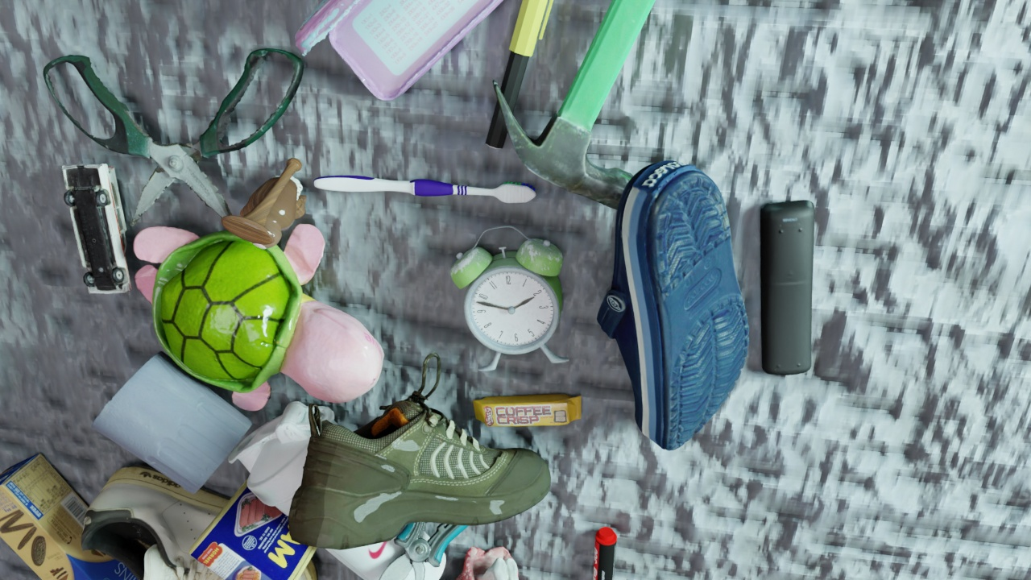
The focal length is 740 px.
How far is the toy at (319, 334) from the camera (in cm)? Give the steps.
Edges: (136, 236), (377, 380)
True span ≈ 24.1 cm
Apparent span = √((377 - 136)² + (380 - 236)²) = 281 px
Distance = focal length × true span / apparent span = 740 × 24.1 / 281 = 63.5 cm
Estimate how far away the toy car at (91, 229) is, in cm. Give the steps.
Edges: (85, 164), (112, 293)
True span ≈ 11.4 cm
Apparent span = √((112 - 85)² + (293 - 164)²) = 132 px
Distance = focal length × true span / apparent span = 740 × 11.4 / 132 = 63.9 cm
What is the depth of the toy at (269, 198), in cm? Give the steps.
Edges: (225, 229), (301, 162)
True span ≈ 8.1 cm
Apparent span = √((301 - 225)² + (229 - 162)²) = 101 px
Distance = focal length × true span / apparent span = 740 × 8.1 / 101 = 59.3 cm
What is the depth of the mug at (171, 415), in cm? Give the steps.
Edges: (121, 387), (224, 461)
True span ≈ 11.6 cm
Apparent span = √((224 - 121)² + (461 - 387)²) = 127 px
Distance = focal length × true span / apparent span = 740 × 11.6 / 127 = 67.6 cm
